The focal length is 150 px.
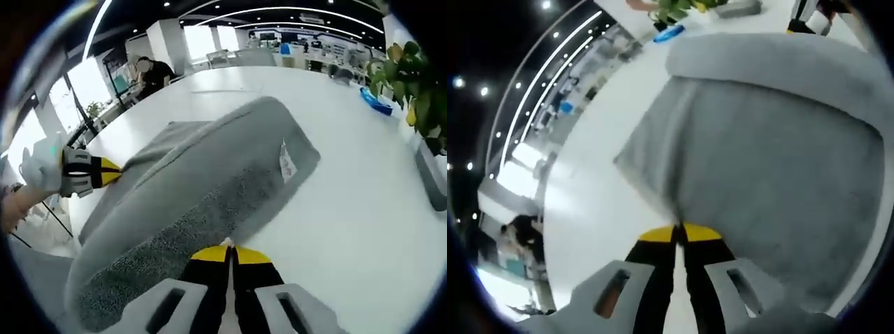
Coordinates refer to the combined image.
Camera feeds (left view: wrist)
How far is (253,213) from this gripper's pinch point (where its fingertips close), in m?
0.02

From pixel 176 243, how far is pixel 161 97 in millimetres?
722

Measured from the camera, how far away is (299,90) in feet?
1.18

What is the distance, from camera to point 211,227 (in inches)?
4.65

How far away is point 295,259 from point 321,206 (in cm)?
6.0

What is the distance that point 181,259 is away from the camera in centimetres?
10.4

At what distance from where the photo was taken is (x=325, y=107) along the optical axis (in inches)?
10.66

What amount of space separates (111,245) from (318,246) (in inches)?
7.26

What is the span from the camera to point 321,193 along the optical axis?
137 mm

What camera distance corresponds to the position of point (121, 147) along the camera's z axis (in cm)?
31.7

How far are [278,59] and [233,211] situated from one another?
2.92 meters

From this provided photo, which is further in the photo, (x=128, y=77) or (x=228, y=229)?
(x=128, y=77)

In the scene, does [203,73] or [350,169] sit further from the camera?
[203,73]

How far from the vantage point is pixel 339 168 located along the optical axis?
0.500ft

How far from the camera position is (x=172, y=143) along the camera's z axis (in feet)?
0.81

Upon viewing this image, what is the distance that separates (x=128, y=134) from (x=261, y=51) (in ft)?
5.45

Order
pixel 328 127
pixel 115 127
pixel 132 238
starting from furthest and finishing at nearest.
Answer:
pixel 115 127 > pixel 328 127 > pixel 132 238

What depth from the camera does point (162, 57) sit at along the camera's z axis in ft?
7.90

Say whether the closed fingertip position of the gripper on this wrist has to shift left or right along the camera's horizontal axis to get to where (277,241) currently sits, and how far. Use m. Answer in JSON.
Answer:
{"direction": "right", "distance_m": 0.032}

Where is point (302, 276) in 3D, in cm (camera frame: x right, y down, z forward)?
(6.1, 8.3, 9.0)

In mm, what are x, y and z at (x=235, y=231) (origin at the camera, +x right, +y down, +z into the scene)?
(6, 49, 125)

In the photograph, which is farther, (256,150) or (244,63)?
(244,63)

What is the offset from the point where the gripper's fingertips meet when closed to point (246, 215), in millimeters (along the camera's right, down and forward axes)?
(5, -19, 4)

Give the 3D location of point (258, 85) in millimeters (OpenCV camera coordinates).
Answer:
(99, -304, 422)

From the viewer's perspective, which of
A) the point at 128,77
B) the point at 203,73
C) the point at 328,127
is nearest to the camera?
the point at 328,127

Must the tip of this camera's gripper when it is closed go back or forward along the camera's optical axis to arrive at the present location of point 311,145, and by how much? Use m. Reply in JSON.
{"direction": "forward", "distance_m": 0.057}

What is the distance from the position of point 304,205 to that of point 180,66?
8.300ft
